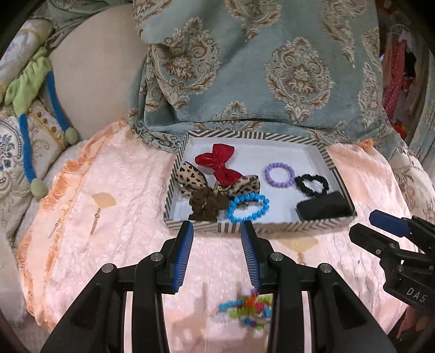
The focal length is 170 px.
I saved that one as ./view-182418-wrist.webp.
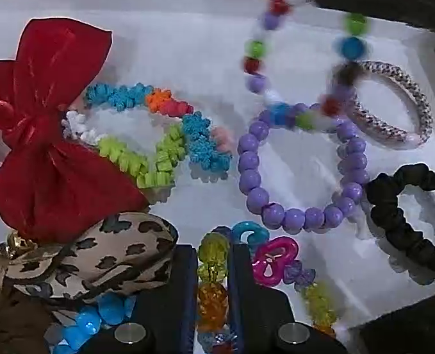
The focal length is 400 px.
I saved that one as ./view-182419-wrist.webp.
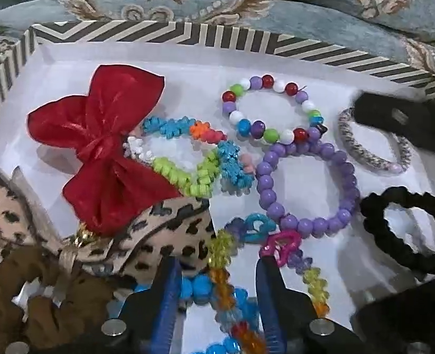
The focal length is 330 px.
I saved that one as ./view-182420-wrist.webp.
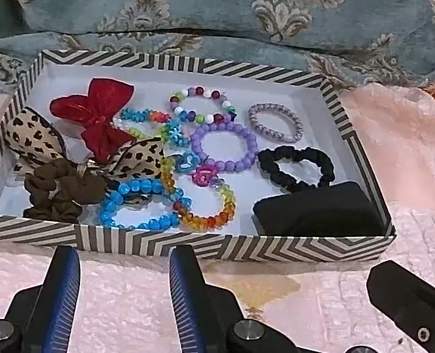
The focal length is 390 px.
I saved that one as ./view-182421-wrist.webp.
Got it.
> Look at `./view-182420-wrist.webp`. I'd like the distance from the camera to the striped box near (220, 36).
about 0.211 metres
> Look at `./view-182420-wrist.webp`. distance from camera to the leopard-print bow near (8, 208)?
about 0.124 metres
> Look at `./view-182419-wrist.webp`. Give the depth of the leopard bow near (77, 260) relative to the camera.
about 0.116 metres
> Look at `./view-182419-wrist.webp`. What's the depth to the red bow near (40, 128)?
about 0.148 metres
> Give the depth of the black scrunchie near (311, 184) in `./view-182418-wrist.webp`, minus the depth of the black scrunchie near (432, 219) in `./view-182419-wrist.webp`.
0.125 metres
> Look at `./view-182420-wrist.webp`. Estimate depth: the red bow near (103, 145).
about 0.162 metres
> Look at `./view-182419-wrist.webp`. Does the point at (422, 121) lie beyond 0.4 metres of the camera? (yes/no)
no
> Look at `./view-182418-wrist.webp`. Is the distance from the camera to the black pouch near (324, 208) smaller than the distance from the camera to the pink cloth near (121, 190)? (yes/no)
yes
